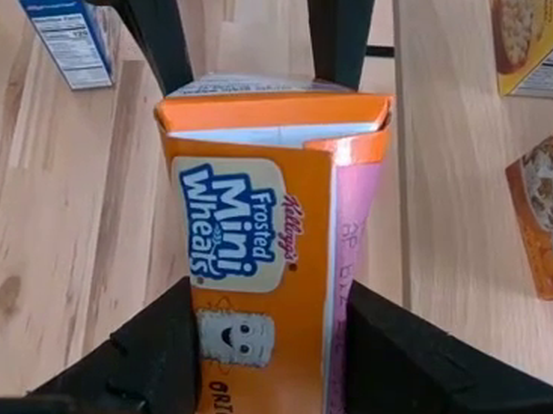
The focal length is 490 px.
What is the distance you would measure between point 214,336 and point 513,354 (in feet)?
0.684

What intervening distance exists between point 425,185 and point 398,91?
6.0 cm

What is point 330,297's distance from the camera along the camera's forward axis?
8.6 cm

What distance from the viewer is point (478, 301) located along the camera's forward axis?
255 mm

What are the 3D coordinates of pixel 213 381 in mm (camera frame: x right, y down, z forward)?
(-12, 33, 92)

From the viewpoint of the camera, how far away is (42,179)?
1.316 ft

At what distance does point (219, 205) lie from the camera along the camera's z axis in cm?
8.2

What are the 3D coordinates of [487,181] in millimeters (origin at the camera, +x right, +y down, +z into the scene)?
(112, -14, 276)

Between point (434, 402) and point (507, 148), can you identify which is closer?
point (434, 402)

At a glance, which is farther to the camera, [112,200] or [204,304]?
[112,200]

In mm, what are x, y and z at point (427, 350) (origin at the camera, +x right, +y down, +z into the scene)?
(21, 21, 73)

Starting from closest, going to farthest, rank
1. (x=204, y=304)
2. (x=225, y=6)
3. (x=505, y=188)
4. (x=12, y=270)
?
(x=204, y=304)
(x=505, y=188)
(x=12, y=270)
(x=225, y=6)

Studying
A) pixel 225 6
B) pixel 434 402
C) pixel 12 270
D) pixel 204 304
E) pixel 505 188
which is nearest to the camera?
pixel 434 402

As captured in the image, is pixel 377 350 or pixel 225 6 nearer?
pixel 377 350

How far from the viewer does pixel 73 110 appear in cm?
42.3

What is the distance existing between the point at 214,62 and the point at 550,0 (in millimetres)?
279

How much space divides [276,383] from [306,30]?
16.95 inches

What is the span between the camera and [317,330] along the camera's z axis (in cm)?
8.7

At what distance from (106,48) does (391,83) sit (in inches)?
10.03

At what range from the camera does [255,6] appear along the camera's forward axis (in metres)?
0.474

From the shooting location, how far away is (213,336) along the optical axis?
8.9 cm

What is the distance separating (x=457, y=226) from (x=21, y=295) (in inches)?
12.65

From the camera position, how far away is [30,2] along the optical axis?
31.9 centimetres
